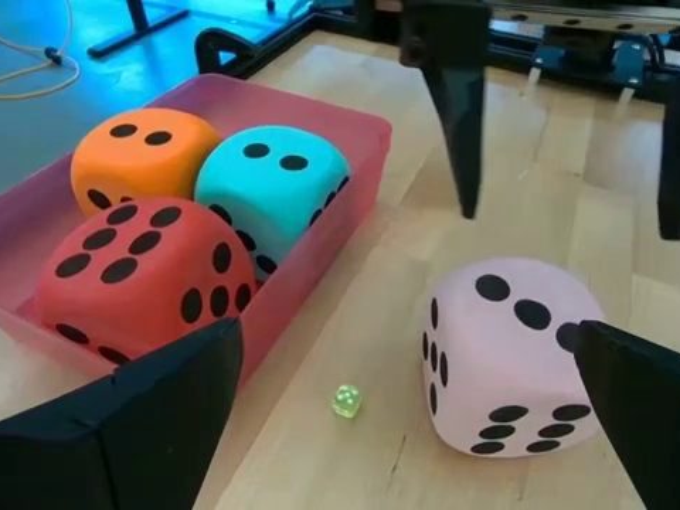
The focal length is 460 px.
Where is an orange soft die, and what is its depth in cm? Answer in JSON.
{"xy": [139, 149], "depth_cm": 27.9}
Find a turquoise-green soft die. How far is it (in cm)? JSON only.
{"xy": [271, 170], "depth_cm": 27.5}
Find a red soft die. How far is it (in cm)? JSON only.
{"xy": [139, 276], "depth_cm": 19.9}
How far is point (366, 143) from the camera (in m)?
0.351
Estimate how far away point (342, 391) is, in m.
0.267
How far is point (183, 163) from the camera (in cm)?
28.1
